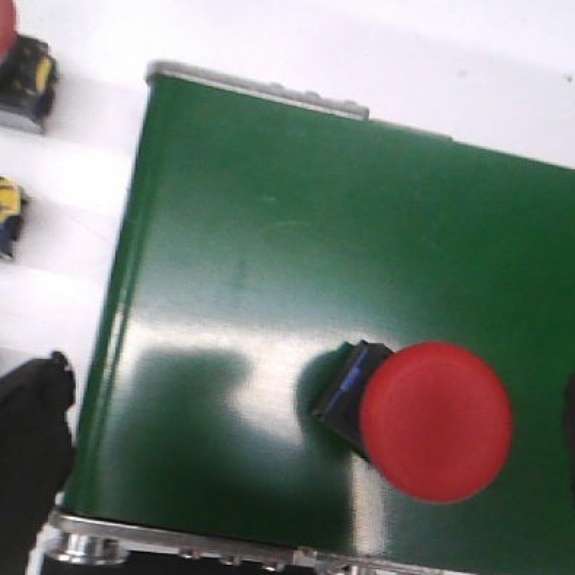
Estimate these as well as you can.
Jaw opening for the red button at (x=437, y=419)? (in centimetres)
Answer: I'd put it at 3.8 centimetres.
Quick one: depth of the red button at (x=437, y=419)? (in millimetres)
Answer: Its depth is about 180 millimetres.
